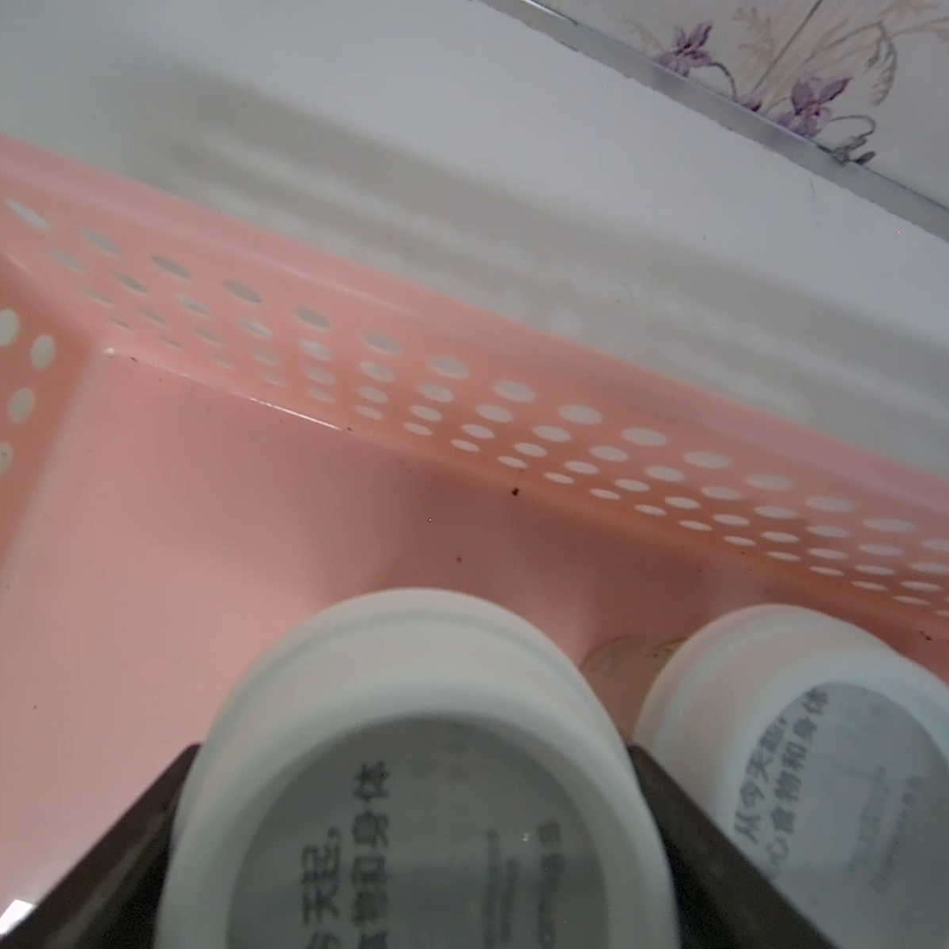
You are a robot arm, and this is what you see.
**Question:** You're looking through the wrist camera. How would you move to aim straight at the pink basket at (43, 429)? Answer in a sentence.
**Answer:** Shift it 0.106m to the left and 0.028m up.

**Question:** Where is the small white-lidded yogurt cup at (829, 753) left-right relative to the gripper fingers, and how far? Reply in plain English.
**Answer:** For the small white-lidded yogurt cup at (829, 753): 0.081m to the right.

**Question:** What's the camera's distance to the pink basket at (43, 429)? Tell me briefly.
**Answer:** Around 0.158m.

